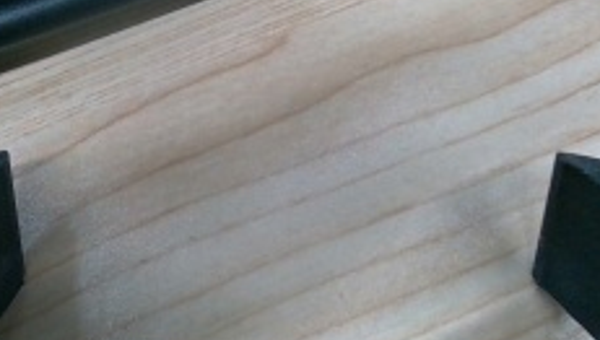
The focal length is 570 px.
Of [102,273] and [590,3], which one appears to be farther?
[590,3]

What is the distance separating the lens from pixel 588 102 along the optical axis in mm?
143

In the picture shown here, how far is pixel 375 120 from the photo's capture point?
0.133 m

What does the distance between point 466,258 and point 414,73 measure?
0.045 meters

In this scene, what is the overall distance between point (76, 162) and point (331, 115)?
0.058 m

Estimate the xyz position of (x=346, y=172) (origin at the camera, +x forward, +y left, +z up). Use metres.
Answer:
(0.127, -0.010, 0.000)

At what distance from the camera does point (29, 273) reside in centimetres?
10.8

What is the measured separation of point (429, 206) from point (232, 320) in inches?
1.92

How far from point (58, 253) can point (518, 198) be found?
98 millimetres

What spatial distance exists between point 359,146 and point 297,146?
1.4 centimetres

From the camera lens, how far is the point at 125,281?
0.364ft

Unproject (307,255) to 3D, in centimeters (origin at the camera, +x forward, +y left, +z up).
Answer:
(11.8, -0.1, -1.8)

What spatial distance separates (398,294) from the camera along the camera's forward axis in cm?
11.7

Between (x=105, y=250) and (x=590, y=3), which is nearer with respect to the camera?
(x=105, y=250)

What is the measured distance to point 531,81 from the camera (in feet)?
0.470

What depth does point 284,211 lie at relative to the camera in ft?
0.398

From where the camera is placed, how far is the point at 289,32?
14.1 centimetres

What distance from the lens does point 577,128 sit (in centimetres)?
13.9

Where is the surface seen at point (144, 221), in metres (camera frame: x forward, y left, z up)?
(0.116, 0.033, -0.011)

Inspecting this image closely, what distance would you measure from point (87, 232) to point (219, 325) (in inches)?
1.32
